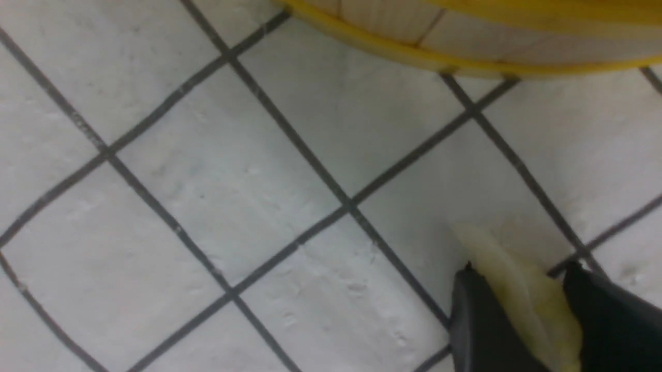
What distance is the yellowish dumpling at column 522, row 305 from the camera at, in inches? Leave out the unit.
4.4
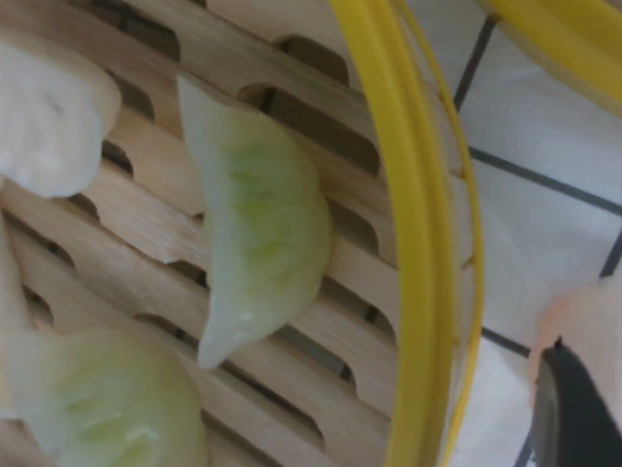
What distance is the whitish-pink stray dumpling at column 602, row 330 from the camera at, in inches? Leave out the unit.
5.2
